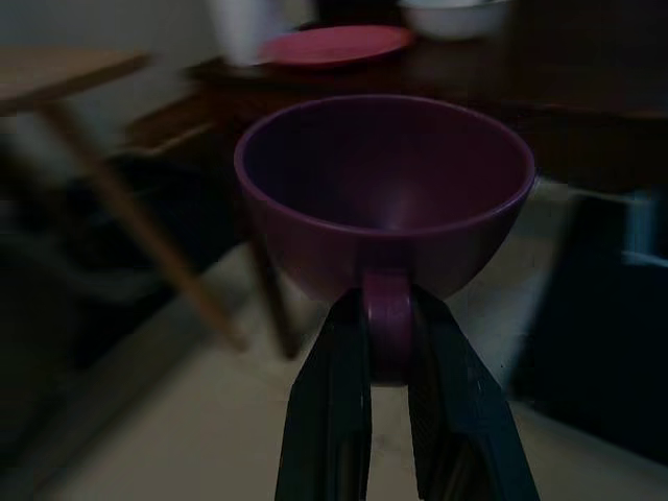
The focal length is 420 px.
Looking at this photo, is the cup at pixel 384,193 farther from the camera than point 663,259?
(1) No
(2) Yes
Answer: 1
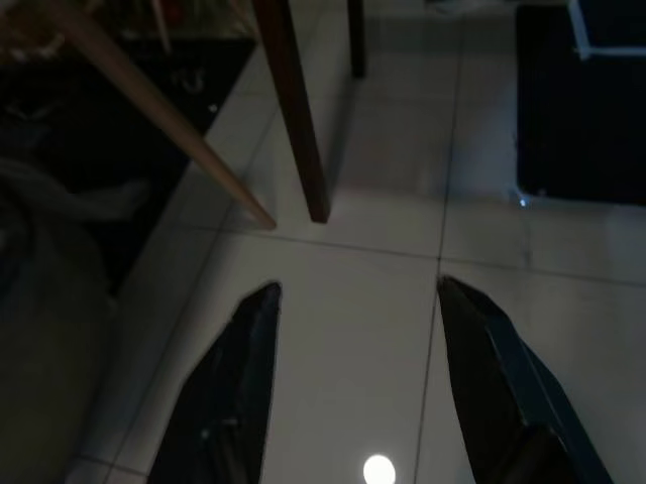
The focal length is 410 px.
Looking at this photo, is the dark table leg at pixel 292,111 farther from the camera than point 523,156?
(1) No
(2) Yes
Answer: 1
